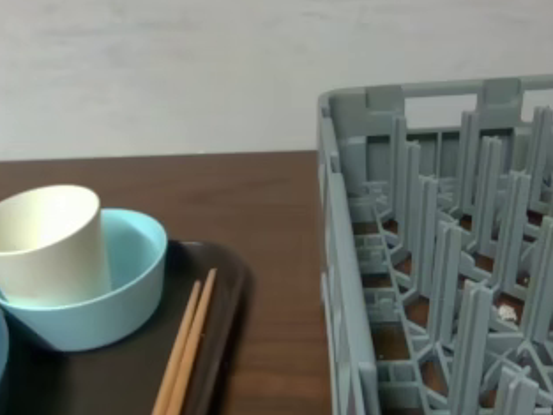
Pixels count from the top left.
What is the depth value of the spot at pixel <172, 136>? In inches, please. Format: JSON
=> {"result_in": 24.9}
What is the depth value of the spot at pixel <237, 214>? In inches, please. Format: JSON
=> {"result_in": 19.9}
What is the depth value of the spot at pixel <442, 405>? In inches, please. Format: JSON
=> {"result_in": 11.3}
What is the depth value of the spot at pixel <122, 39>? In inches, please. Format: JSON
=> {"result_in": 23.0}
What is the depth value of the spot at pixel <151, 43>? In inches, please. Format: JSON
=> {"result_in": 23.0}
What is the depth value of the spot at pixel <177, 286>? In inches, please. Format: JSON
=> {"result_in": 16.2}
